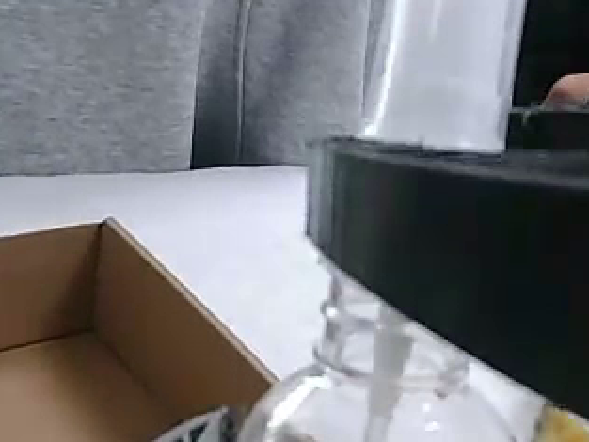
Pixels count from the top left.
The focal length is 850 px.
Q1. Tell which is farther away: the spot at pixel (x=245, y=395) or the spot at pixel (x=439, y=416). Use a full sentence.
A1. Measured from the camera, the farther of the spot at pixel (x=245, y=395) and the spot at pixel (x=439, y=416) is the spot at pixel (x=245, y=395).

Q2. Distance from camera: which is greater, the spot at pixel (x=14, y=269) or the spot at pixel (x=458, y=31)? Use a full sentence.
A2. Checking the spot at pixel (x=14, y=269) against the spot at pixel (x=458, y=31), the farther from the camera turns out to be the spot at pixel (x=14, y=269).

Q3. What's the spatial distance between the spot at pixel (x=14, y=269) and the spot at pixel (x=4, y=42)? Use a full sentence.
A3. The distance of the spot at pixel (x=14, y=269) from the spot at pixel (x=4, y=42) is about 15.7 centimeters.

Q4. Say whether the spot at pixel (x=228, y=277) sits closer to the lens than the spot at pixel (x=49, y=378) does. Answer yes or no.
A4. no

Q5. Estimate depth: the spot at pixel (x=4, y=42). Use a full sentence.
A5. The estimated depth of the spot at pixel (x=4, y=42) from the camera is 42.2 centimeters.

